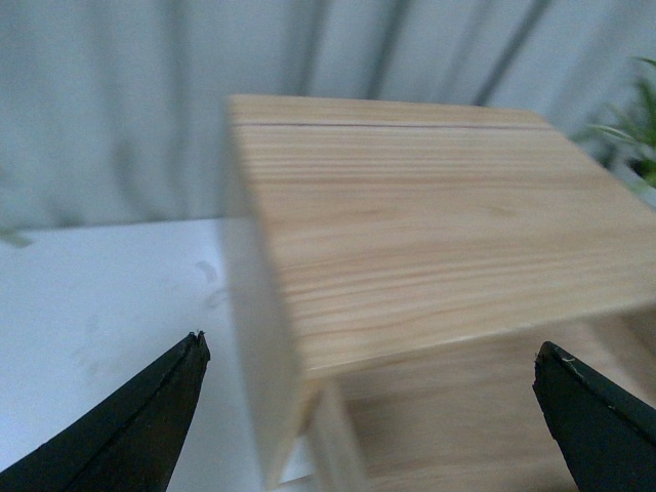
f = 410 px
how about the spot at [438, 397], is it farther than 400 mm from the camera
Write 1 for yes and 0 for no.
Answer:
0
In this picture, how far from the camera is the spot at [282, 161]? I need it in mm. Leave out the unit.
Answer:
291
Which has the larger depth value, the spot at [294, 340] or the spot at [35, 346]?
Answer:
spot at [35, 346]
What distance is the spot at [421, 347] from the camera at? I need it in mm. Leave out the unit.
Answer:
202
